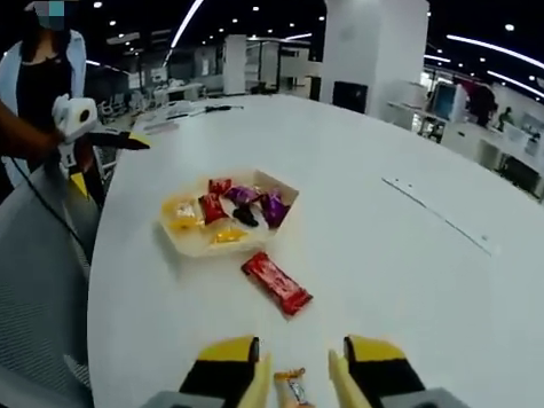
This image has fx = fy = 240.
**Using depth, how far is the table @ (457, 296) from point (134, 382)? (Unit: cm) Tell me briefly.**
About 37.6 cm apart.

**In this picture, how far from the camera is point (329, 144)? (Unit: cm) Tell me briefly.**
Looks like 68.2 cm.

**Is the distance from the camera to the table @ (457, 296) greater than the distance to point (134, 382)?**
Yep

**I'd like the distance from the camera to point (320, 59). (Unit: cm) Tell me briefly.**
Roughly 313.5 cm.

